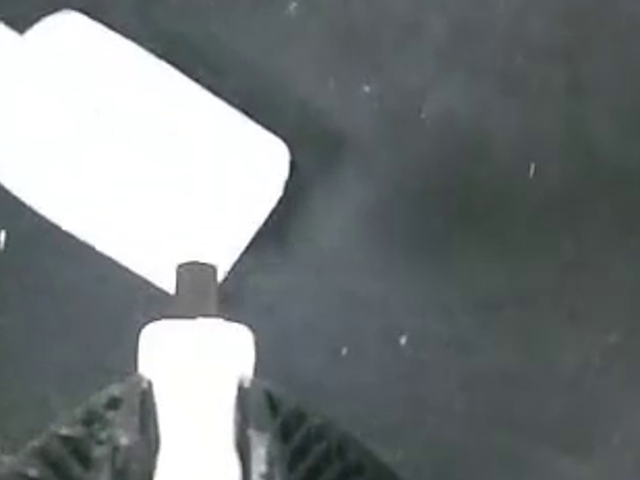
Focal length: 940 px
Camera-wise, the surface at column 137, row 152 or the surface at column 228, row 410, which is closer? the surface at column 228, row 410
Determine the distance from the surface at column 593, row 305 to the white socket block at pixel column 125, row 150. approximately 9.5 centimetres
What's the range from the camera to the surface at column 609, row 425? approximately 19.9 centimetres
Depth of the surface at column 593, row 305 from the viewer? approximately 18.7 centimetres
